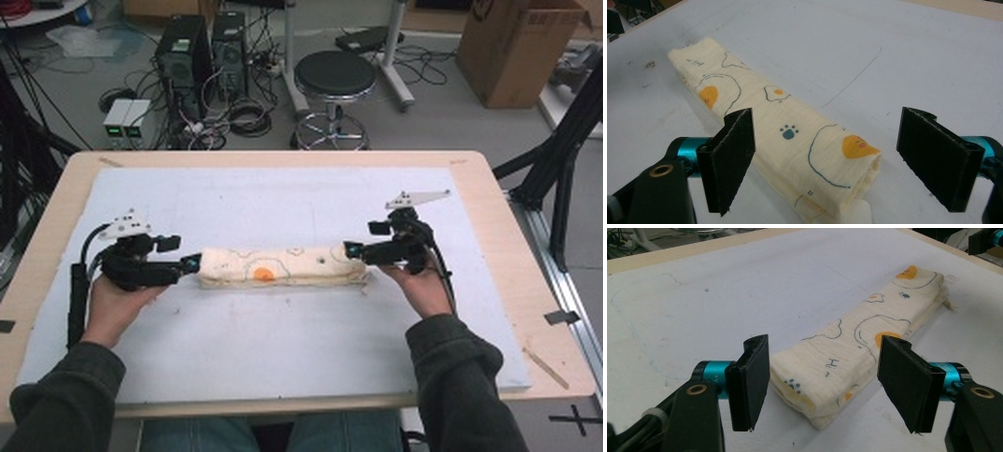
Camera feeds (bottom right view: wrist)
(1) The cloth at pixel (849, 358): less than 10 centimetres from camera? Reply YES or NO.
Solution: NO
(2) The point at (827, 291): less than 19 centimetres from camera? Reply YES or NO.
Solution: NO
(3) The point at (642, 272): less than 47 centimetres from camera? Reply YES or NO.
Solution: YES
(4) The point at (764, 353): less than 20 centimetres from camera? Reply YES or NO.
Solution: YES
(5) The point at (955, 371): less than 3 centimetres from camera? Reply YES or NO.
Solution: NO
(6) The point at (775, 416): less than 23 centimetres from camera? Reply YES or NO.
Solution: YES
